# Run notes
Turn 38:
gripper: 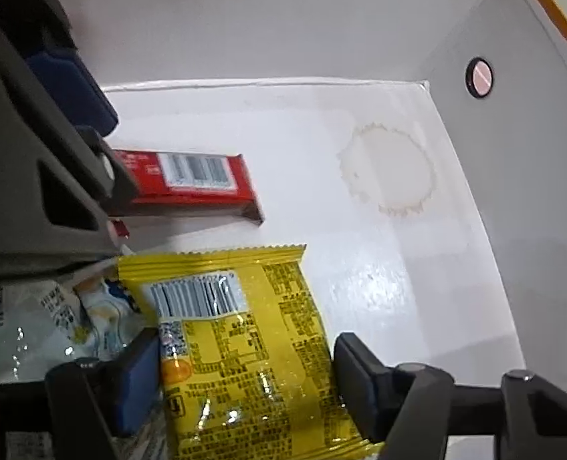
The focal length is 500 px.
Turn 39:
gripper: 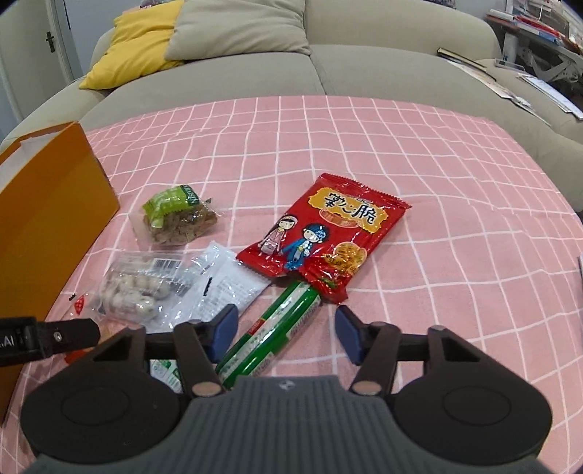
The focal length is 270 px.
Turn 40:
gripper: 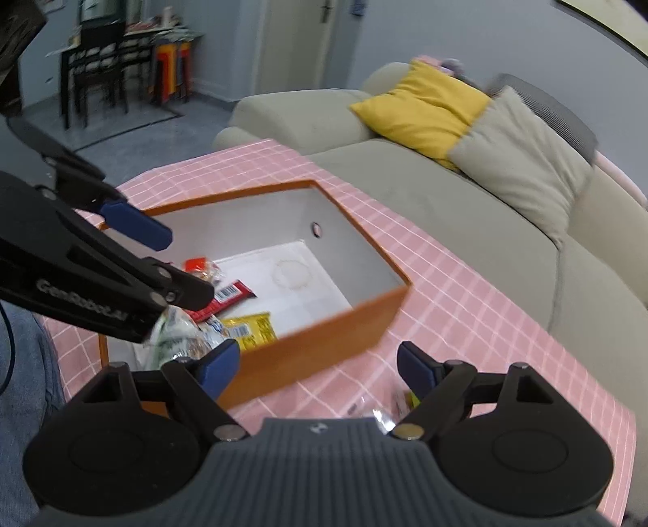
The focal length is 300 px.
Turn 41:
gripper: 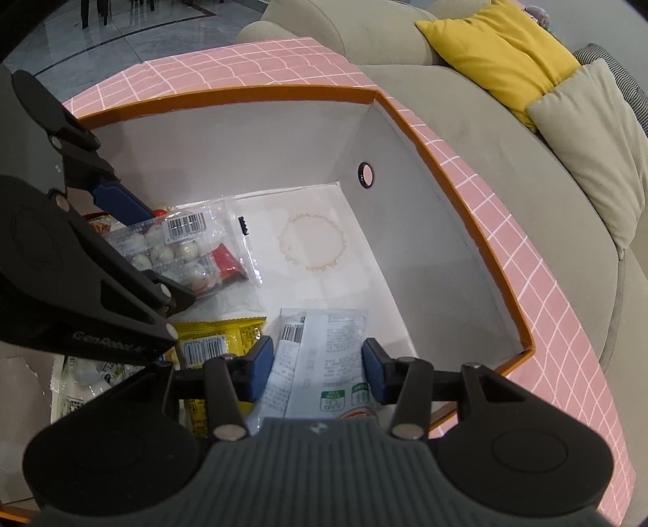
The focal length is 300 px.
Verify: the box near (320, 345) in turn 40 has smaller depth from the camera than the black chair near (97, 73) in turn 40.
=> Yes
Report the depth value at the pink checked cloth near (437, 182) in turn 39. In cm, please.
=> 25.4 centimeters
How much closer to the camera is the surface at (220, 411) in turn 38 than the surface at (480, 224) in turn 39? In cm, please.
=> 9.0 centimeters
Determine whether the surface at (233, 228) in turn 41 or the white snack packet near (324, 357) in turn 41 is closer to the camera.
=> The white snack packet near (324, 357) in turn 41
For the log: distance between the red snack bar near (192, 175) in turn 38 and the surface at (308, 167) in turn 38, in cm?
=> 7.3 centimeters
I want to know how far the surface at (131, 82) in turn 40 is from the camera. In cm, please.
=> 233.3 centimeters
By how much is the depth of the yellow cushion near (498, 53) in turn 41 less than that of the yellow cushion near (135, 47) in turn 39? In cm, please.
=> 11.3 centimeters
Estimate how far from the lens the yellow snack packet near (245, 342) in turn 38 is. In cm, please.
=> 13.4 centimeters
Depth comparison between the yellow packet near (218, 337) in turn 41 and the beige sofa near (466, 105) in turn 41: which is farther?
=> The beige sofa
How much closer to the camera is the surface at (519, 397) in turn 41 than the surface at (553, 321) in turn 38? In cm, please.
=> 15.1 centimeters
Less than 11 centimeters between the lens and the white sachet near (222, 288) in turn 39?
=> No
